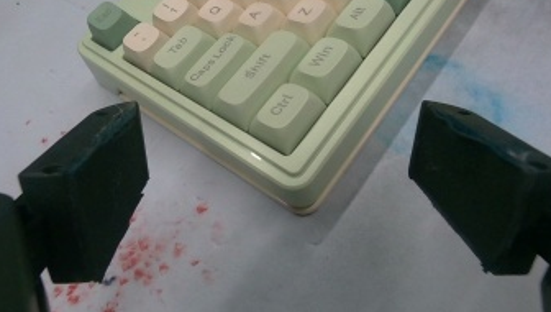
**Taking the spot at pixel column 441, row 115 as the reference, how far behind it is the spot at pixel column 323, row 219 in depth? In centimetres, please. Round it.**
4

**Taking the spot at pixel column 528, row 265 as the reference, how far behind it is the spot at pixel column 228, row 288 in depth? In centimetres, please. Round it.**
5

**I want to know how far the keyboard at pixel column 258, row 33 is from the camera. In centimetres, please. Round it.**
14

